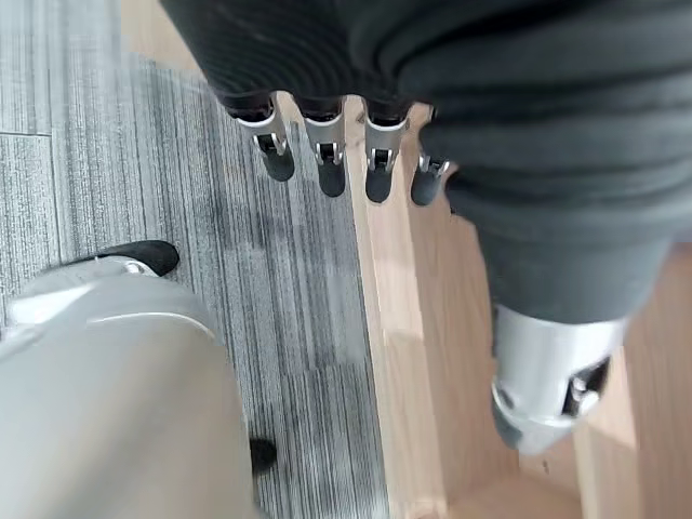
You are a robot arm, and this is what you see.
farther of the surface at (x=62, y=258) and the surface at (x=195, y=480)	the surface at (x=62, y=258)
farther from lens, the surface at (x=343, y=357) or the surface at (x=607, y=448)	the surface at (x=343, y=357)
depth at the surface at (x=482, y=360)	75.8 centimetres
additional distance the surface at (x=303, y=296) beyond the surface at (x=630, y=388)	29.5 centimetres
